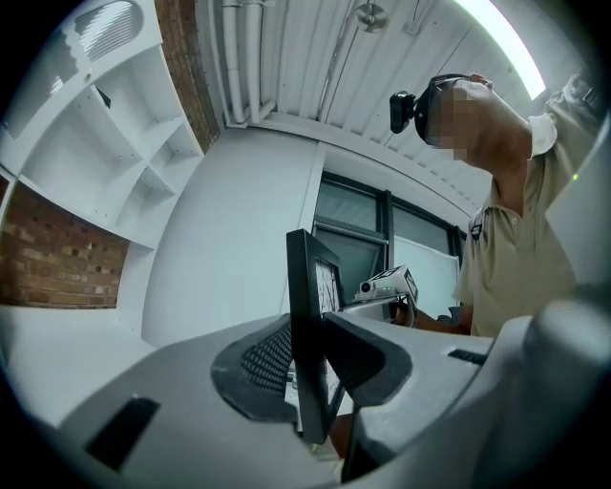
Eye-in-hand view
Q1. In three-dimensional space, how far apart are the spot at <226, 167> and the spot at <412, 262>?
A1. 7.8 feet

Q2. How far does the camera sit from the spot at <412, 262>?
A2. 5.3 feet

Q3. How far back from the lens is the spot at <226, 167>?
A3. 3.7 feet

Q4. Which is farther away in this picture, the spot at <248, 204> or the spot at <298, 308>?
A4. The spot at <248, 204>

